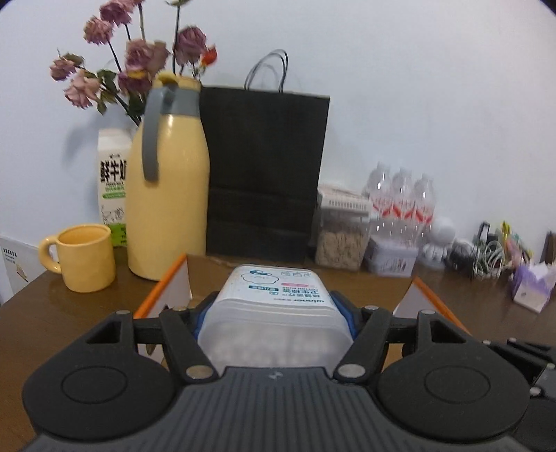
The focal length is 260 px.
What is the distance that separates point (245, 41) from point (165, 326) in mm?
610

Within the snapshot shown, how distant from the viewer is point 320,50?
18.94 inches

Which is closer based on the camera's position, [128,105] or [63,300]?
[63,300]

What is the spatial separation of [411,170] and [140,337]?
0.625 m

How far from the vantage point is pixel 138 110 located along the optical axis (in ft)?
1.372

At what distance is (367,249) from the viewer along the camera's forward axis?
53.7cm

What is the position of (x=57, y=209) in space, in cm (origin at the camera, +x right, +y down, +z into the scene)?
(-68.1, -6.9, 59.0)

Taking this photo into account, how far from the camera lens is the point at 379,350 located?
0.227ft

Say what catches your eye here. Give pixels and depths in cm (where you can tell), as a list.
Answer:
- translucent cotton-swab tub (275, 309)
- yellow thermos jug (167, 195): 33.4 cm
- matching yellow mug (85, 257): 28.6 cm

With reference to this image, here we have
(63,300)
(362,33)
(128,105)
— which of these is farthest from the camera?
(362,33)

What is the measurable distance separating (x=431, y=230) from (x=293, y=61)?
0.522 meters

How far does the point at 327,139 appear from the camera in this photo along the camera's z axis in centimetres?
55.1

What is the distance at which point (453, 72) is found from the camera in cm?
47.6

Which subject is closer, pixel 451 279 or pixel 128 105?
pixel 128 105

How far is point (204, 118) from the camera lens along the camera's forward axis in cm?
44.3

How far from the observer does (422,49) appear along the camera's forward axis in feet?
1.517

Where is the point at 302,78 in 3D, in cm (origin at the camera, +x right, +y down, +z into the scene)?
(5.8, -34.3, 50.5)

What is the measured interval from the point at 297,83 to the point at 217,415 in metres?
0.597
